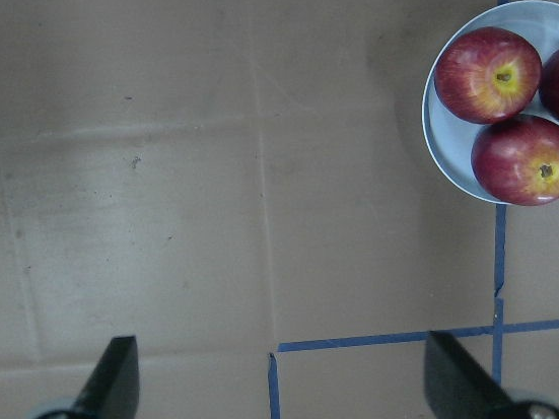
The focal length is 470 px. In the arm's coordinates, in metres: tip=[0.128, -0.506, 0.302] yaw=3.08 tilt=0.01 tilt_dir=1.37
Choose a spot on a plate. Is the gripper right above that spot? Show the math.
Plate: pixel (538, 20)
Where the gripper would land: (257, 197)
Offset right in the image: about 0.258 m
Offset up in the image: about 0.157 m
Image right, in the arm's axes = (cos(yaw), sin(yaw)) = (cos(3.08), sin(3.08)) = (-0.998, 0.062)
Image up, in the arm's axes = (-sin(yaw), cos(yaw)) = (-0.062, -0.998)
Move = offset right * image right + offset up * image up = 0.258 * (-0.998, 0.062) + 0.157 * (-0.062, -0.998) = (-0.267, -0.141) m
New position = tip + move = (0.128, -0.506) + (-0.267, -0.141) = (-0.139, -0.647) m
Distance to move = sqrt((-0.267)^2 + (-0.141)^2) = 0.302 m
Lined up (within 0.02 m)? 0.302 >= 0.02, so no
